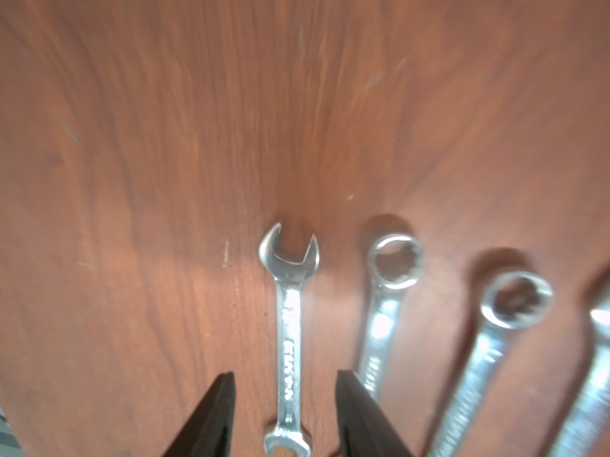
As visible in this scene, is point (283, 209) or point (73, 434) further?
point (73, 434)

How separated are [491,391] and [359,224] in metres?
0.104

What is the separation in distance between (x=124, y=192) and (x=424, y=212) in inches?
5.06

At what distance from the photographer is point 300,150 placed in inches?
3.84

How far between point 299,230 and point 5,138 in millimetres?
142

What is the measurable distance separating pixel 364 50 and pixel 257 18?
3.7 centimetres

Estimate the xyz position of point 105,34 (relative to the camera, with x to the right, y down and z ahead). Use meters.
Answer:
(-0.074, -0.067, 0.091)

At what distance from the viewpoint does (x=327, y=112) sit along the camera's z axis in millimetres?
92

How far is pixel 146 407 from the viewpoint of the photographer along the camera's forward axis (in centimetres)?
16.9

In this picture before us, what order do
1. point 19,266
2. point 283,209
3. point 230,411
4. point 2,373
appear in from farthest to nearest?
point 2,373
point 19,266
point 283,209
point 230,411

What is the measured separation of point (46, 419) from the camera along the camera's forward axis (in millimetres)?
191

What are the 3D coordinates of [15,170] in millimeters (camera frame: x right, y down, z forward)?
(-140, -26, 115)

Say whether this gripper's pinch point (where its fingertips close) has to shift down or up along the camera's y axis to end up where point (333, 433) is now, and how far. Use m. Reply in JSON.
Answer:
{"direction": "down", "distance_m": 0.064}

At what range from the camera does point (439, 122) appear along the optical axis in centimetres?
9.0

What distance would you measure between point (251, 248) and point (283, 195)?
0.028 meters

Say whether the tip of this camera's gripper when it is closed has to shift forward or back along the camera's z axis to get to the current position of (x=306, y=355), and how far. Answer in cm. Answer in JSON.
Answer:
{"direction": "forward", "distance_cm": 3.9}

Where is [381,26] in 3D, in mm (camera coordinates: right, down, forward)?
(23, -59, 82)

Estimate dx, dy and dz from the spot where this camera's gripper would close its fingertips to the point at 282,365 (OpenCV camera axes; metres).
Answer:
(-0.006, 0.018, 0.043)

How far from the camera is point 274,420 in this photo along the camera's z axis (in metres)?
0.157

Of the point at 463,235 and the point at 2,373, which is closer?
the point at 463,235

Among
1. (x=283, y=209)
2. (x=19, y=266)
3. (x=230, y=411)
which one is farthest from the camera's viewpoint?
(x=19, y=266)

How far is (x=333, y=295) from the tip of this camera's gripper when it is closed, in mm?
38

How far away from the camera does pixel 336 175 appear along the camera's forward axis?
9.9 centimetres

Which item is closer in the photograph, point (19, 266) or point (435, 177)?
point (435, 177)

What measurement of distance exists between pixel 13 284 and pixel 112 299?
6.7 centimetres

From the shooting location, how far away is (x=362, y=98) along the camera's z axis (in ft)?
0.294

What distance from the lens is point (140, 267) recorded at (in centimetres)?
12.6
